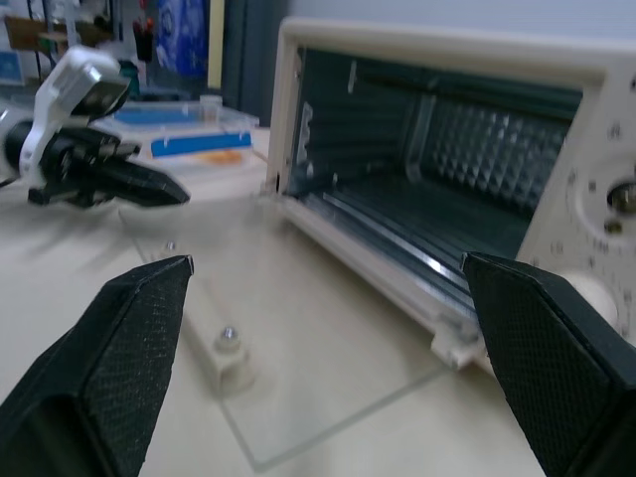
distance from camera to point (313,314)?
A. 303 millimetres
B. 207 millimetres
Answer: A. 303 millimetres
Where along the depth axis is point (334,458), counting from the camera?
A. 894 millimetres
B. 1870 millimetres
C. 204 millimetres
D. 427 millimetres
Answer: C. 204 millimetres
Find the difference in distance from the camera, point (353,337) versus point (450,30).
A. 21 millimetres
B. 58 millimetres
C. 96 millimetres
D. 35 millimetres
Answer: B. 58 millimetres
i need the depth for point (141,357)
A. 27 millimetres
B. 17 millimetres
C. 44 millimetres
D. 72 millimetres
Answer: D. 72 millimetres
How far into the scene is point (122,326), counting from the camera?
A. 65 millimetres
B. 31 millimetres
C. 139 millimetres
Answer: A. 65 millimetres
